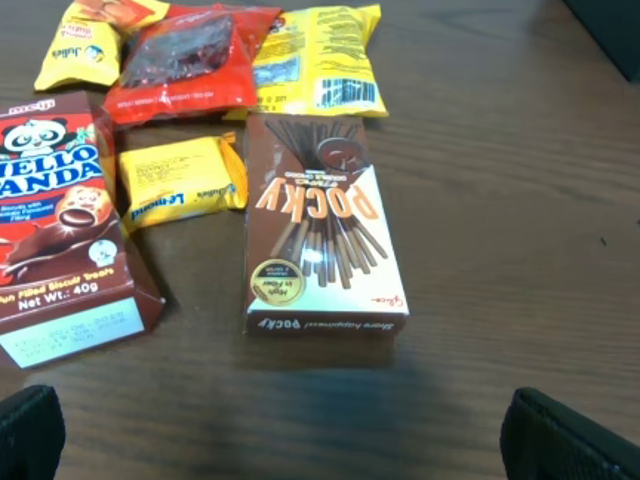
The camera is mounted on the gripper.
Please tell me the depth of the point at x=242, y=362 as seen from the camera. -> It's roughly 22.4 centimetres from the lens.
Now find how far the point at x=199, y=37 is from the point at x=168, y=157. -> 11.2 centimetres or so.
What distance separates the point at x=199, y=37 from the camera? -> It's 33.0 centimetres away.
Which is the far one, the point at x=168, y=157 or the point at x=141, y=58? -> the point at x=141, y=58
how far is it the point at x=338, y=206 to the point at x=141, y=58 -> They're about 18.7 centimetres apart.
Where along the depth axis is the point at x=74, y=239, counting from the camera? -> 19.6 centimetres from the camera.
